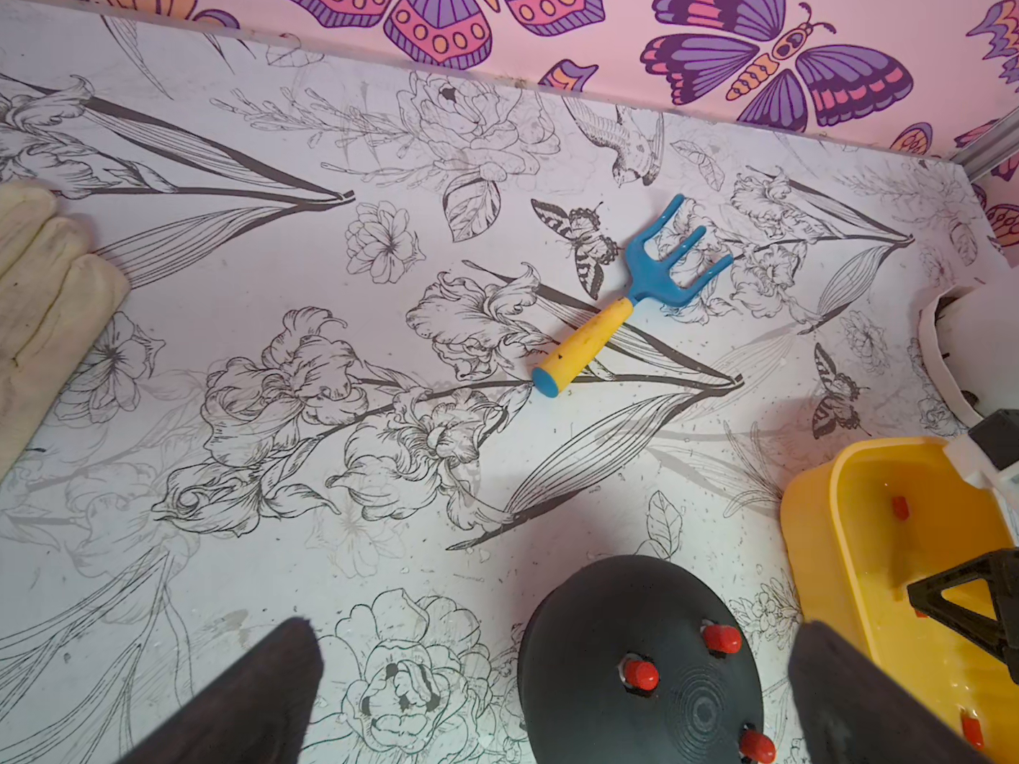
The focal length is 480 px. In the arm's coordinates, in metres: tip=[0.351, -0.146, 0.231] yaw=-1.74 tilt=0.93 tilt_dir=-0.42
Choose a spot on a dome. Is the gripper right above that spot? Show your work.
Dome: pixel (642, 672)
Going straight down, the gripper lands at: (439, 621)
Offset right in the image ≈ 0.070 m
Offset up in the image ≈ -0.016 m
Image right, in the arm's axes = (cos(yaw), sin(yaw)) = (cos(-1.74), sin(-1.74)) = (-0.168, -0.986)
Image up, in the arm's axes = (-sin(yaw), cos(yaw)) = (0.986, -0.168)
Move = offset right · image right + offset up · image up = 0.070 · (-0.168, -0.986) + (-0.016) · (0.986, -0.168) = (-0.028, -0.066) m
Target = tip + move = (0.351, -0.146) + (-0.028, -0.066) = (0.323, -0.212) m
Length of the move = √((-0.028)² + (-0.066)²) = 0.072 m
Lined up (within 0.02 m)? 0.072 ≥ 0.02, so no
